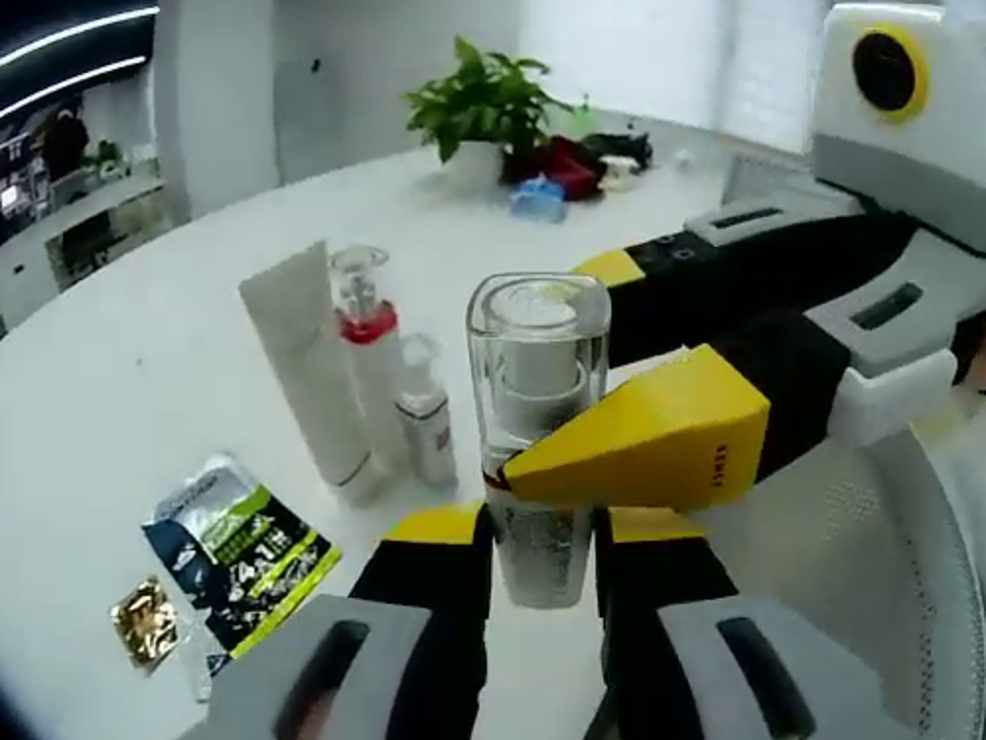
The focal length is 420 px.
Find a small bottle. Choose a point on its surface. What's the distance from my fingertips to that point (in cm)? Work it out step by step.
Where the fingertips would meet: pixel (521, 485), depth ≈ 12.4 cm
Small bottle: pixel (421, 395), depth ≈ 24.1 cm
Ahead = object depth - fingertip depth = 24.1 - 12.4 = 11.7 cm
Right of the fingertips ≈ -6.2 cm
Down from the fingertips ≈ -0.8 cm
Distance = √(ahead² + right² + down²) = √(11.7² + (-6.2)² + (-0.8)²) = 13.3 cm
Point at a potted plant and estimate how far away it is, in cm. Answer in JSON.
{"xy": [482, 113], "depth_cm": 81.2}
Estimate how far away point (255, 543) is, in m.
0.219
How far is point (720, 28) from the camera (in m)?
1.546
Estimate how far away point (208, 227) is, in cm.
75.1
